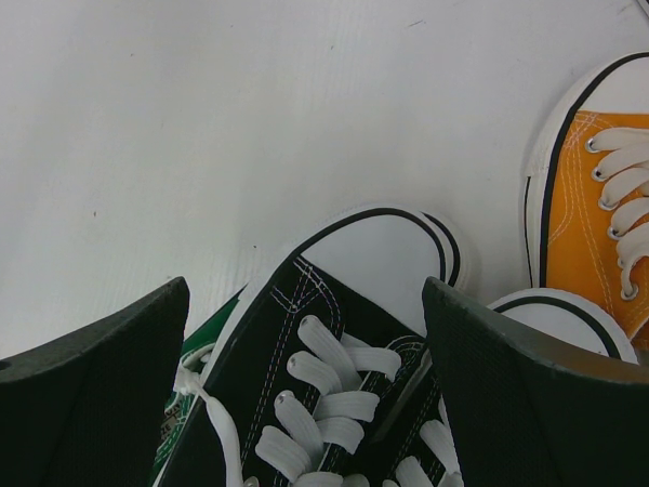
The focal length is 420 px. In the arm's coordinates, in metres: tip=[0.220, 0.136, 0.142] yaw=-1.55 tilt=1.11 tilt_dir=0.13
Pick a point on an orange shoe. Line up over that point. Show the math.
Orange shoe: pixel (590, 194)
Spot straight below the gripper: (322, 295)
Error right in the picture ≈ 0.136 m
Error up in the picture ≈ 0.054 m
Picture right, in the arm's axes = (cos(yaw), sin(yaw)) = (cos(-1.55), sin(-1.55)) = (0.021, -1.000)
Picture up, in the arm's axes = (-sin(yaw), cos(yaw)) = (1.000, 0.021)
Move = error right × picture right + error up × picture up = 0.136 × (0.021, -1.000) + 0.054 × (1.000, 0.021) = (0.057, -0.135) m
New position = tip + move = (0.220, 0.136) + (0.057, -0.135) = (0.277, 0.001) m
Distance to move = √(0.057² + (-0.135)²) = 0.147 m
Lined up to begin with (within 0.02 m)? 0.147 ≥ 0.02, so no
